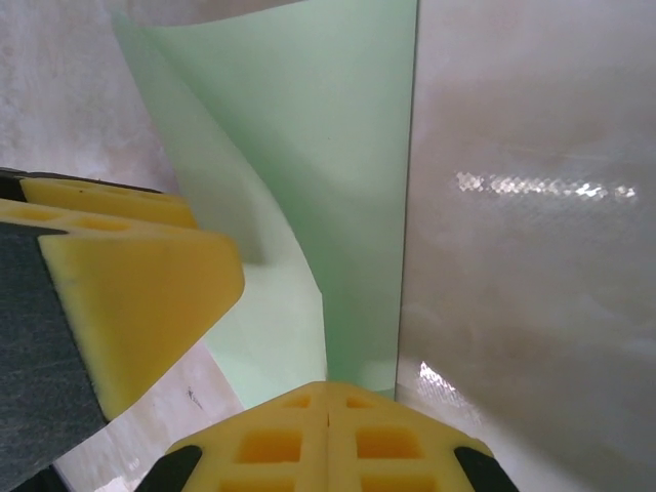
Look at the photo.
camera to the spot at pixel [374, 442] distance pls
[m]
0.071
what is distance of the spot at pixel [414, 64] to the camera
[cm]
9.0
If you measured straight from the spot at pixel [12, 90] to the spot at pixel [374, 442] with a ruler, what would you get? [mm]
349
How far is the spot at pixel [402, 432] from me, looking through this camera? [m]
0.070
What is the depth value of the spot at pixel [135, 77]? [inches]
6.4
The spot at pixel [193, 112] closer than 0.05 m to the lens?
no
